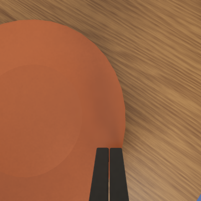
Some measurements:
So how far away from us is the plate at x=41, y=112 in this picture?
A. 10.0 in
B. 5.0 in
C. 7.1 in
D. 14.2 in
C.
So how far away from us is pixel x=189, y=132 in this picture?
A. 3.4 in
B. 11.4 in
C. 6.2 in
C.
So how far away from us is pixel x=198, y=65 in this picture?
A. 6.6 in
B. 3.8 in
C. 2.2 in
A.
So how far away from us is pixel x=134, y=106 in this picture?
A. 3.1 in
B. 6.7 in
B.
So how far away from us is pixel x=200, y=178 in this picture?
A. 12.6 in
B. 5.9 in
B.
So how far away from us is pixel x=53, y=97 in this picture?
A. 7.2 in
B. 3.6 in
A.
